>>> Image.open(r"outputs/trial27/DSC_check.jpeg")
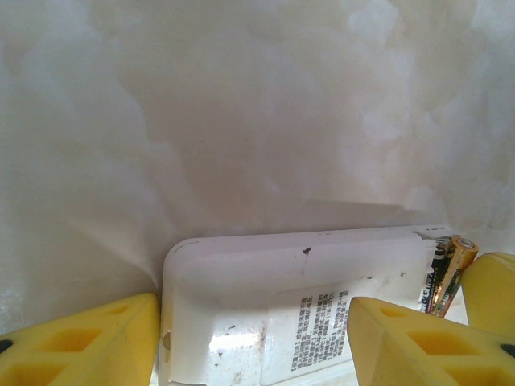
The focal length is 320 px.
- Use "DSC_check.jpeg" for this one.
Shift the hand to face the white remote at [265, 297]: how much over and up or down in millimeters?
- Right by 3 mm, then up by 8 mm.
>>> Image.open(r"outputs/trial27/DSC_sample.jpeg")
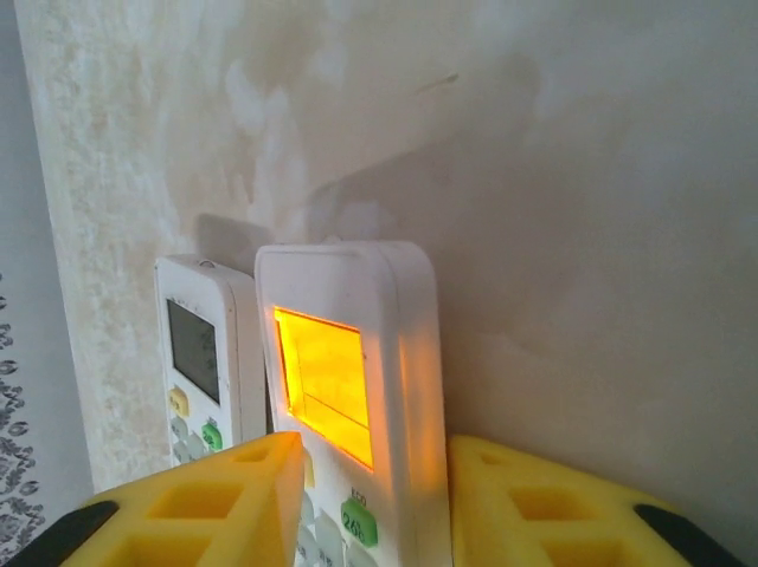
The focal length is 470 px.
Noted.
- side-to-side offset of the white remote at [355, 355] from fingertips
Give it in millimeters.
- Left by 4 mm.
